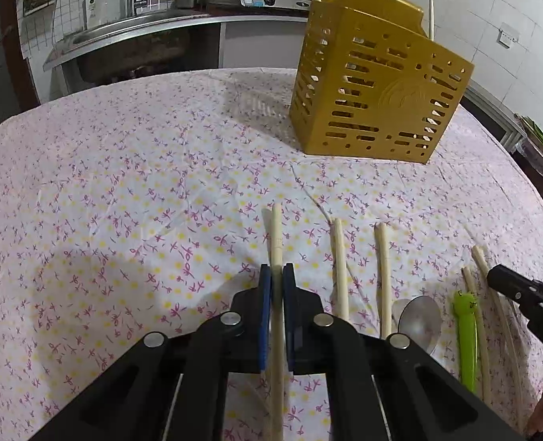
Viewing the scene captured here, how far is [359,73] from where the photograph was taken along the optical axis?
0.493 ft

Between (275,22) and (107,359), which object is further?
(275,22)

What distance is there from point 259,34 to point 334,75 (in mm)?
957

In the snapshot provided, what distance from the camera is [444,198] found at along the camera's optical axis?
0.20 m

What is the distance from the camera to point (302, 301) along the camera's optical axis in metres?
0.09

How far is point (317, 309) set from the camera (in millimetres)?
89

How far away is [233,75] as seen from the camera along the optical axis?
11.41 inches

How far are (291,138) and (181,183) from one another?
4.35 inches

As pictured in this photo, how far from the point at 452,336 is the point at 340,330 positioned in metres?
0.12

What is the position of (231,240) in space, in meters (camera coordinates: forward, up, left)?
(0.148, -0.012, 0.024)

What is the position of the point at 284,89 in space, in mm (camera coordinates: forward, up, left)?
(277, 164, -15)

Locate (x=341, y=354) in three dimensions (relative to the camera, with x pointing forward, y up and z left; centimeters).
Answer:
(6.3, -4.0, -2.0)

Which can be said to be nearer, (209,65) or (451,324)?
(451,324)

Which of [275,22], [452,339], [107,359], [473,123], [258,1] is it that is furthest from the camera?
[275,22]

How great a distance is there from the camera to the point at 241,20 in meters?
0.66

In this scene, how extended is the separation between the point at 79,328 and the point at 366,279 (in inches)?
6.98

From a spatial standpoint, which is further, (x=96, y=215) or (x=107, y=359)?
(x=96, y=215)

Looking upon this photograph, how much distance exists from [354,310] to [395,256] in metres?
0.05

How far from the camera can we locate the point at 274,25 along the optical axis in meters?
0.82

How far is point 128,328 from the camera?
10.7 centimetres

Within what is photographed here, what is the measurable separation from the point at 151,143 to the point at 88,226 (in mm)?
91

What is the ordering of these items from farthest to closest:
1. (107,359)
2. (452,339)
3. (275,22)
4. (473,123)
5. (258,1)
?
(275,22)
(258,1)
(473,123)
(452,339)
(107,359)

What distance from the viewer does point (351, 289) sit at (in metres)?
0.14
